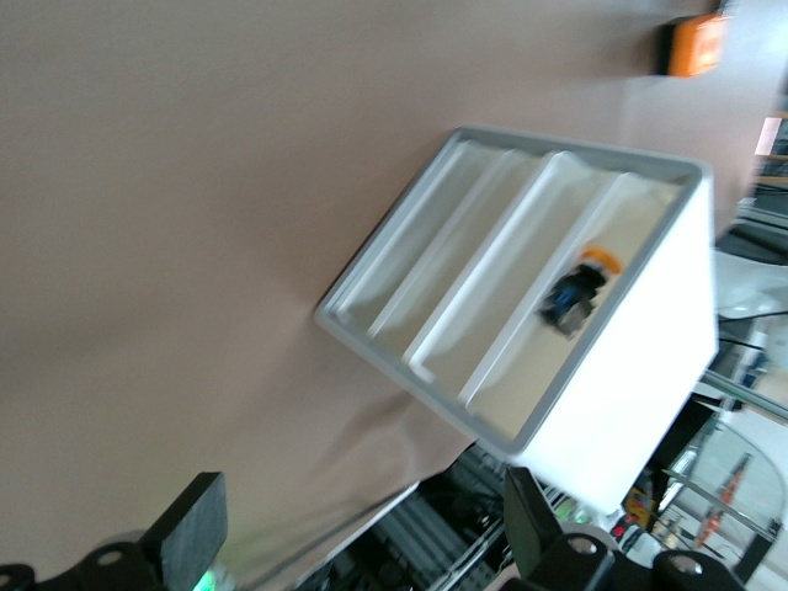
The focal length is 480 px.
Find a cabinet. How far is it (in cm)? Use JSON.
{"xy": [642, 394], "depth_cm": 46.0}
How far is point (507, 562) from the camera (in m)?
1.293
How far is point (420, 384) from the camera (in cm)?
41.8
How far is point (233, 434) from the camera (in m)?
0.539
